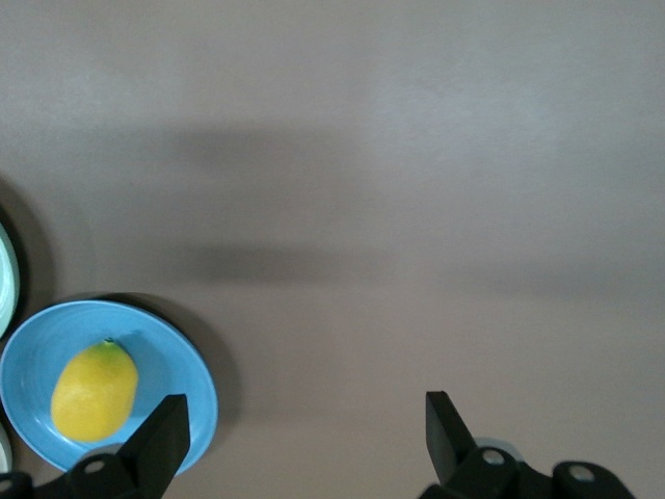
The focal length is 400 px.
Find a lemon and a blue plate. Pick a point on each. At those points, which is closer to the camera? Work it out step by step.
Lemon: pixel (96, 389), depth ~ 32.7 cm
Blue plate: pixel (63, 330), depth ~ 36.7 cm
Comparison: 32.7 < 36.7
Closer to the camera: lemon
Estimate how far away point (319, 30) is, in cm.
30.1
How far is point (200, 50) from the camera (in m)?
0.306
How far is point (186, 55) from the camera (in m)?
0.308
